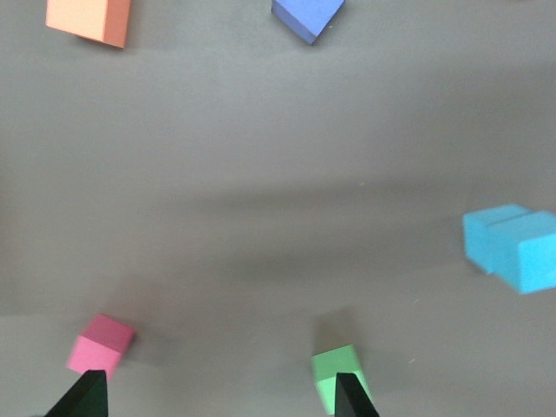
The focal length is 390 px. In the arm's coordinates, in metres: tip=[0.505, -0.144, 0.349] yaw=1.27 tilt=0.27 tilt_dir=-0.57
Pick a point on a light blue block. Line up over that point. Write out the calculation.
Light blue block: pixel (527, 242)
Where the gripper would land: (258, 188)
Error right in the picture ≈ 0.277 m
Error up in the picture ≈ -0.032 m
Picture right, in the arm's axes = (cos(yaw), sin(yaw)) = (cos(1.27), sin(1.27)) = (0.296, 0.955)
Picture up, in the arm's axes = (-sin(yaw), cos(yaw)) = (-0.955, 0.296)
Move = error right × picture right + error up × picture up = 0.277 × (0.296, 0.955) + (-0.032) × (-0.955, 0.296) = (0.113, 0.255) m
New position = tip + move = (0.505, -0.144) + (0.113, 0.255) = (0.618, 0.111) m
Distance to move = √(0.113² + 0.255²) = 0.279 m
Lined up before the move (within 0.02 m)? 0.279 ≥ 0.02, so no
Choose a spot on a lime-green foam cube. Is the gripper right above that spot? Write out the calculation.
Lime-green foam cube: pixel (340, 360)
Where the gripper would land: (258, 188)
Error right in the picture ≈ 0.114 m
Error up in the picture ≈ -0.241 m
Picture right, in the arm's axes = (cos(yaw), sin(yaw)) = (cos(1.27), sin(1.27)) = (0.296, 0.955)
Picture up, in the arm's axes = (-sin(yaw), cos(yaw)) = (-0.955, 0.296)
Move = error right × picture right + error up × picture up = 0.114 × (0.296, 0.955) + (-0.241) × (-0.955, 0.296) = (0.264, 0.038) m
New position = tip + move = (0.505, -0.144) + (0.264, 0.038) = (0.769, -0.106) m
Distance to move = √(0.264² + 0.038²) = 0.267 m
Lined up (within 0.02 m)? 0.267 ≥ 0.02, so no
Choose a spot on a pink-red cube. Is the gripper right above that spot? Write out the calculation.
Pink-red cube: pixel (102, 344)
Where the gripper would land: (258, 188)
Error right in the picture ≈ -0.211 m
Error up in the picture ≈ -0.200 m
Picture right, in the arm's axes = (cos(yaw), sin(yaw)) = (cos(1.27), sin(1.27)) = (0.296, 0.955)
Picture up, in the arm's axes = (-sin(yaw), cos(yaw)) = (-0.955, 0.296)
Move = error right × picture right + error up × picture up = -0.211 × (0.296, 0.955) + (-0.200) × (-0.955, 0.296) = (0.129, -0.261) m
New position = tip + move = (0.505, -0.144) + (0.129, -0.261) = (0.634, -0.405) m
Distance to move = √(0.129² + (-0.261)²) = 0.291 m
Lined up (within 0.02 m)? 0.291 ≥ 0.02, so no
